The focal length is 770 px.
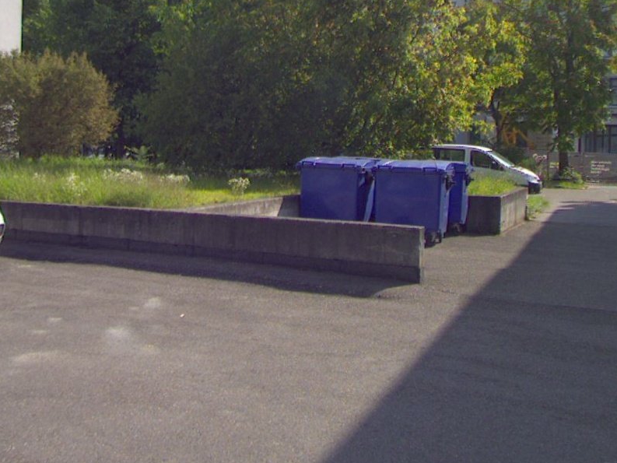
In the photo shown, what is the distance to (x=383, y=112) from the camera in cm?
2018

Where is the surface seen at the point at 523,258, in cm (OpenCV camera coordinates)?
(299, 34, 1172)

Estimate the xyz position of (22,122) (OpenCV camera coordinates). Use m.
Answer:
(-7.48, -2.70, 19.23)

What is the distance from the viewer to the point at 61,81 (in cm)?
1967

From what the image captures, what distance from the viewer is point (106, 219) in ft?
32.1

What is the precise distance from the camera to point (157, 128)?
19.1m

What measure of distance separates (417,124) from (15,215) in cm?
1286

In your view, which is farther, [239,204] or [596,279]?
[239,204]

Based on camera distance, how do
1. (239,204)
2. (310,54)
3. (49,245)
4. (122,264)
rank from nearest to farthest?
1. (122,264)
2. (49,245)
3. (239,204)
4. (310,54)

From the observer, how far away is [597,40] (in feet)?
139

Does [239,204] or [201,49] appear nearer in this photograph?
[239,204]

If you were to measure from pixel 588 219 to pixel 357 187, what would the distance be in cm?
902

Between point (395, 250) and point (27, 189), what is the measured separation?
18.1ft

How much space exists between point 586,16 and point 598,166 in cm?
1350

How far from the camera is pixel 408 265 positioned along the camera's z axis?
8.54 metres

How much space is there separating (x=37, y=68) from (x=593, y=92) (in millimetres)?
31242

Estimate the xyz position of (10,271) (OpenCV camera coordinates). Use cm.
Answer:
(-335, 46, 840)

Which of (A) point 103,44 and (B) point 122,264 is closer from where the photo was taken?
(B) point 122,264

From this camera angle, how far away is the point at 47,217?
10.1 m

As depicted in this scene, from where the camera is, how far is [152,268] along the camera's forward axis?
881 cm

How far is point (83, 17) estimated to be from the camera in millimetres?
33104

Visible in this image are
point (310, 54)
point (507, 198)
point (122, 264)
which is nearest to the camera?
point (122, 264)

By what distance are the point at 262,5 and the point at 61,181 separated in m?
9.12
